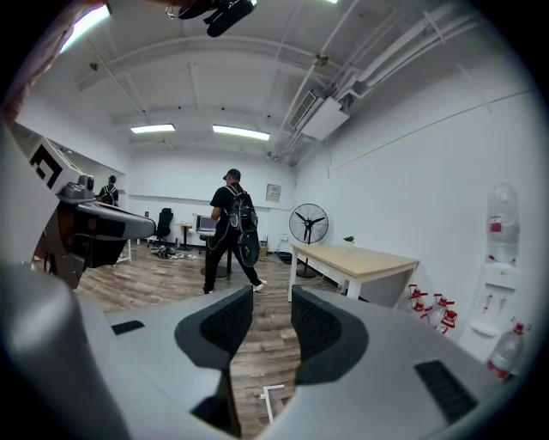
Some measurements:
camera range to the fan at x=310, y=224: 235 centimeters
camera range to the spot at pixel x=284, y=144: 318 centimeters
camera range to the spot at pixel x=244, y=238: 139 centimeters
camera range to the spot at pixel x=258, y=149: 338 centimeters
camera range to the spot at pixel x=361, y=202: 161 centimeters
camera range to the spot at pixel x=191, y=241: 336 centimeters
